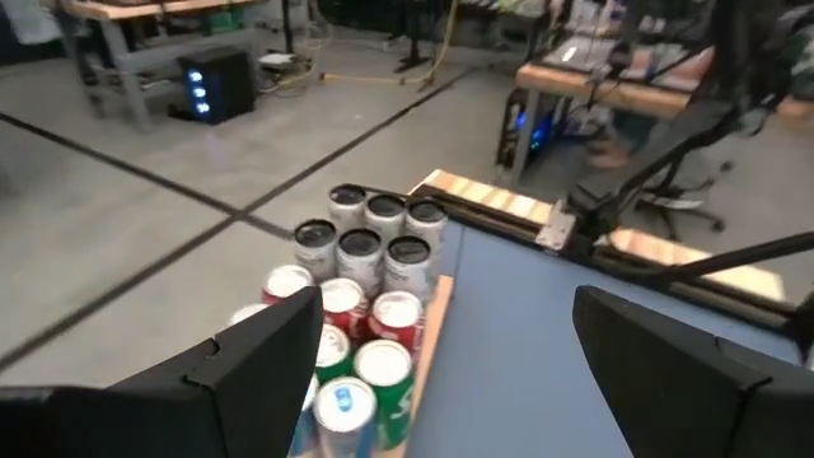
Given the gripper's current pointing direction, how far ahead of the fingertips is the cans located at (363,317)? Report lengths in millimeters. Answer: That'd be 316 mm.
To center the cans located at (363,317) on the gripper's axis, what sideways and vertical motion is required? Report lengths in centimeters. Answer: It's 6.6 cm left and 19.9 cm down.
